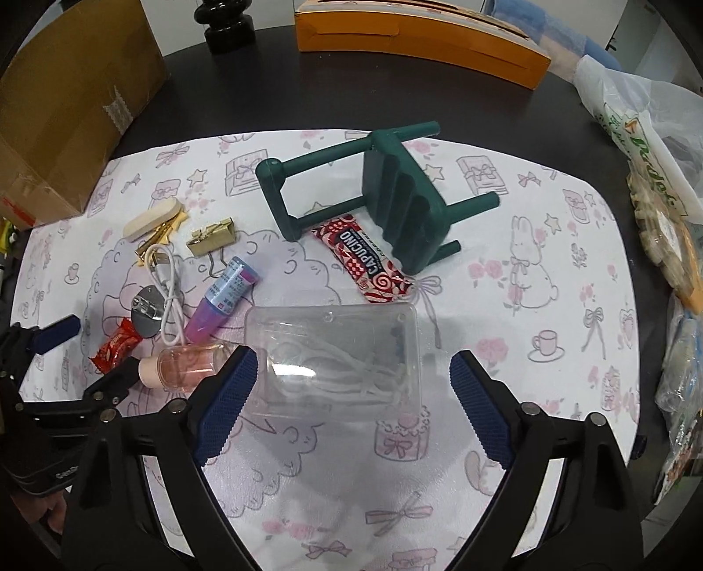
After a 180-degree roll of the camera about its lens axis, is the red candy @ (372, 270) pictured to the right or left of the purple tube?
left
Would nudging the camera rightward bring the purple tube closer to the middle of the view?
no
